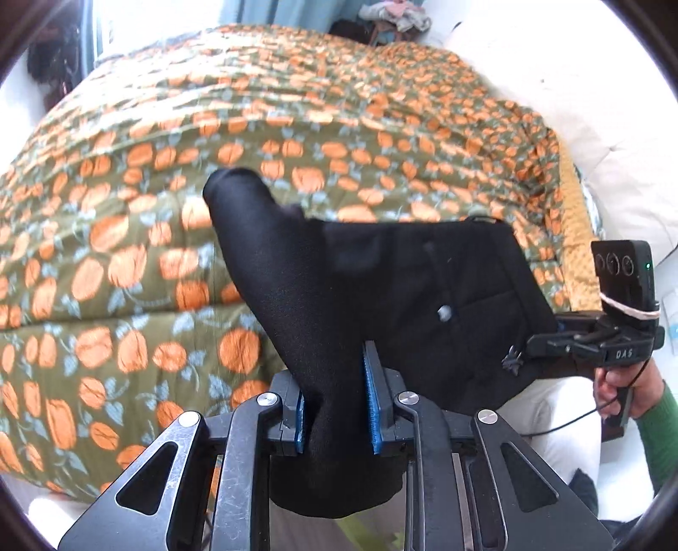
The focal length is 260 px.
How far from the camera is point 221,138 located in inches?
12.64

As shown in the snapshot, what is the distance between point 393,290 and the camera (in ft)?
0.633

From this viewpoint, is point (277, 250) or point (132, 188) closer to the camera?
point (277, 250)

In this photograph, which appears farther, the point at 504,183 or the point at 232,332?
the point at 504,183

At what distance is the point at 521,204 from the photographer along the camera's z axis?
51.9 cm

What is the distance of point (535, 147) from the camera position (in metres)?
0.569

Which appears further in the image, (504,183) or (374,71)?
(374,71)

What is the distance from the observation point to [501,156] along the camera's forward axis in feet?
2.024

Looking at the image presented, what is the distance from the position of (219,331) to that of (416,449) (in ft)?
0.625

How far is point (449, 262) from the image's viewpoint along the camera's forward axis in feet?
0.732

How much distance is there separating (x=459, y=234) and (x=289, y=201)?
0.199 metres

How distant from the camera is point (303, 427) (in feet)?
0.251

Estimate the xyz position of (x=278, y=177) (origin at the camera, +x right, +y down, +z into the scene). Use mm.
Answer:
(-77, -137, 325)

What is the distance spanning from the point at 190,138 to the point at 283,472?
0.411 m

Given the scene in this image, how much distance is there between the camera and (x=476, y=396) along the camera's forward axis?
7.37 inches

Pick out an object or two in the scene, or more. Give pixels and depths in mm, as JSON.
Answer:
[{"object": "folded black pants", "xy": [382, 288], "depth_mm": 189}]

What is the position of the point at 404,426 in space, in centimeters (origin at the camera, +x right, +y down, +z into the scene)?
(2.2, 4.7, 7.2)

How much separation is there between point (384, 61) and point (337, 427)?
127.8 cm
